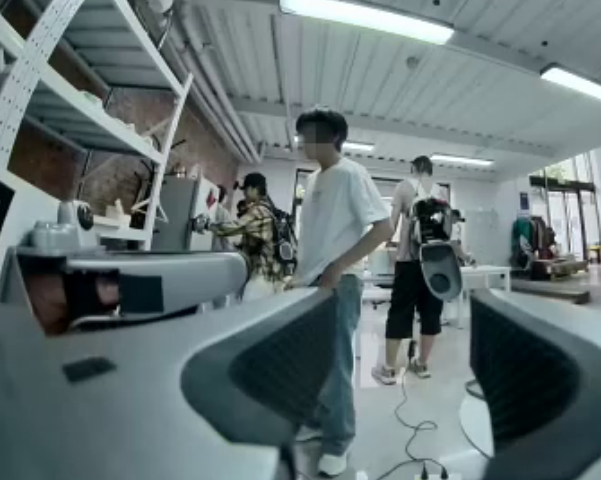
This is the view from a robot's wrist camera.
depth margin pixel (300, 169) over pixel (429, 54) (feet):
12
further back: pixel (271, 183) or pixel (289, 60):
pixel (271, 183)
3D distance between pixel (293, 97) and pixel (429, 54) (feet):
6
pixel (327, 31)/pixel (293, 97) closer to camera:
pixel (327, 31)
